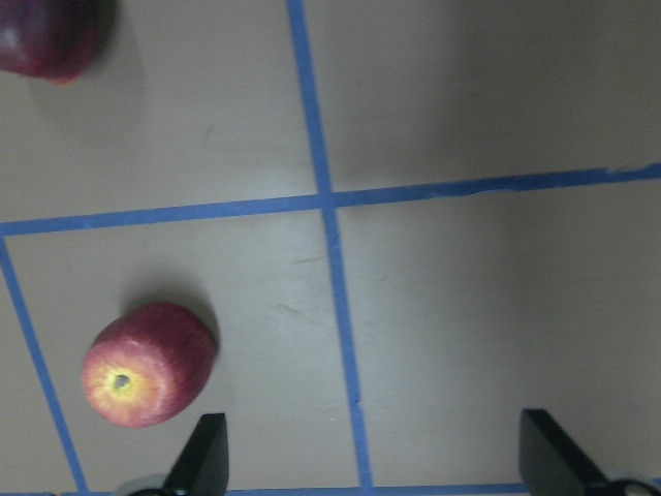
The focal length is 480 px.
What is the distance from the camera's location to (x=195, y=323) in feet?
1.103

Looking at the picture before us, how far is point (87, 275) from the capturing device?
13.53 inches

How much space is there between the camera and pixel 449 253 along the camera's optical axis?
316 mm

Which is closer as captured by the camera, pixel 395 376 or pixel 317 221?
pixel 317 221

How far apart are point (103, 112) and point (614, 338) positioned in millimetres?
370

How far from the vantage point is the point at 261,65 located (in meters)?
0.292

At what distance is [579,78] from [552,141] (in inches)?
1.49

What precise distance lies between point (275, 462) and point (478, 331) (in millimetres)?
191

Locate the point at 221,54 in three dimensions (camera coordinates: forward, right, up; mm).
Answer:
(292, -68, 119)

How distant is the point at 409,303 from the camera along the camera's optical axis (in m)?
0.329

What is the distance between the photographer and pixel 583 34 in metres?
0.272

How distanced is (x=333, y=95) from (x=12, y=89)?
0.208 m

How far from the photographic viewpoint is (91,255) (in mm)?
339

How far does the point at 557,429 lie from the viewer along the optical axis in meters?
0.129

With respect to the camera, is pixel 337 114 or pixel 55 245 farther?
pixel 55 245

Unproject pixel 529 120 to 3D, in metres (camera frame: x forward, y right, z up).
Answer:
(0.288, 0.118, 0.078)

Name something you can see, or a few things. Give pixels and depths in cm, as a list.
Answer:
- maroon apple (52, 37): 24.6 cm
- red apple (148, 363): 29.5 cm
